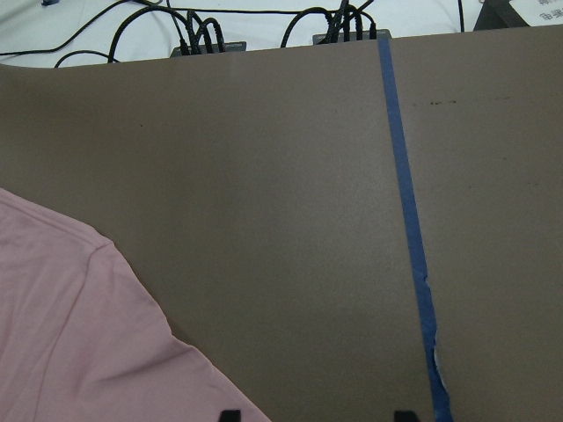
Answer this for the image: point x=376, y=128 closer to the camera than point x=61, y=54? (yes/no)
yes
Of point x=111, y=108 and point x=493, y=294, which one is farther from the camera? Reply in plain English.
Of the two, point x=493, y=294 and point x=111, y=108, the farther is point x=111, y=108.
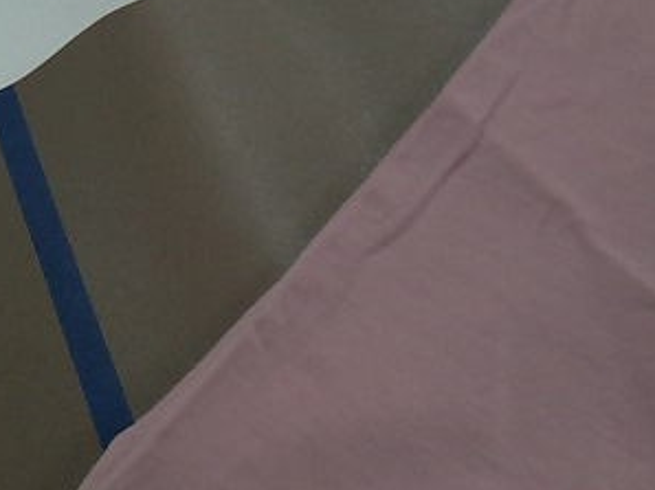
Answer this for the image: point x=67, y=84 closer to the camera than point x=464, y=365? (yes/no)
no
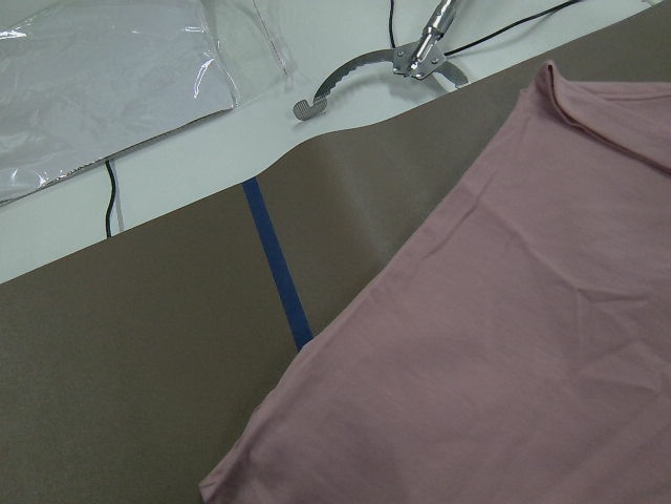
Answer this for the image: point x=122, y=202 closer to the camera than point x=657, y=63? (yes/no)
no
